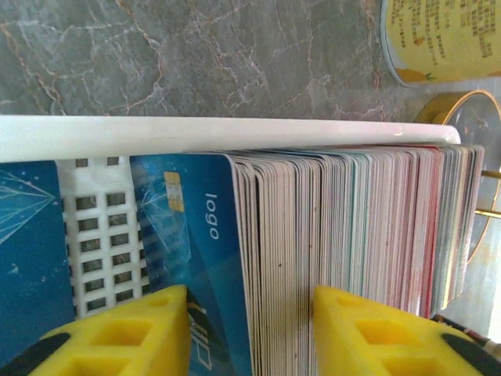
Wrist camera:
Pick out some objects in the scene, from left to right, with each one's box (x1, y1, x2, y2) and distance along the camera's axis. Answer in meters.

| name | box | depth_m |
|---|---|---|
| blue plastic card | [0, 161, 74, 366] | 0.082 |
| white plastic basket | [56, 157, 150, 318] | 0.094 |
| blue plastic card | [131, 154, 251, 375] | 0.080 |
| yellow tin can | [381, 0, 501, 85] | 0.164 |

